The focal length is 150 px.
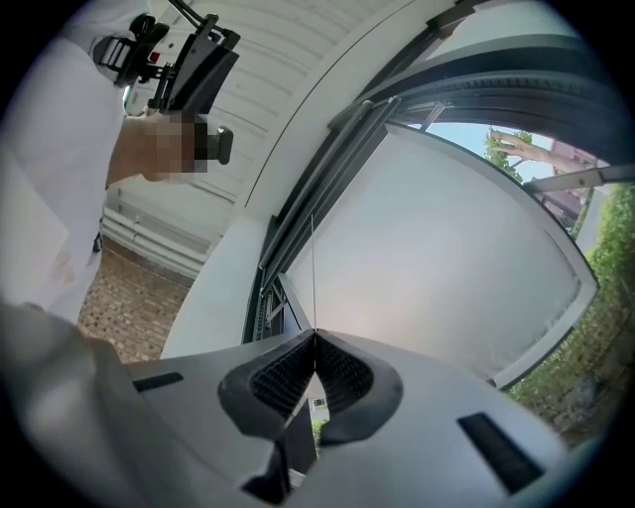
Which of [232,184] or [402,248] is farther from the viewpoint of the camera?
[232,184]

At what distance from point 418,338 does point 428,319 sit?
0.06 metres

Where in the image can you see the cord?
[313,278]

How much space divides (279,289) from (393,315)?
0.49m

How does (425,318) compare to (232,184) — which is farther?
(232,184)

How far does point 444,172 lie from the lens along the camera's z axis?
31.7 cm

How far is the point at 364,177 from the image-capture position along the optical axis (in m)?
0.52

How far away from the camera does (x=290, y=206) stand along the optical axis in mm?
1271

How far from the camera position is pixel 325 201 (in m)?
0.57

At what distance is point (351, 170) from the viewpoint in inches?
20.40

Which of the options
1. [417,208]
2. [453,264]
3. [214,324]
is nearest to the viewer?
[453,264]

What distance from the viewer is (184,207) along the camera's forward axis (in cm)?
137.7

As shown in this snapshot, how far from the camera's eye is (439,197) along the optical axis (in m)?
0.33

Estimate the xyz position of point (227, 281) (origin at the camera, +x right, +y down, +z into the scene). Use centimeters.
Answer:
(-40.9, 12.4, 62.6)

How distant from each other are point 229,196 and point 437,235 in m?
1.77

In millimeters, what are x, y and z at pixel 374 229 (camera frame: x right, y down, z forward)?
(189, -80, 468)

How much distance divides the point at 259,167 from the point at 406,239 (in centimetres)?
131.1

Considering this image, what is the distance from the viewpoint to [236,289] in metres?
0.63
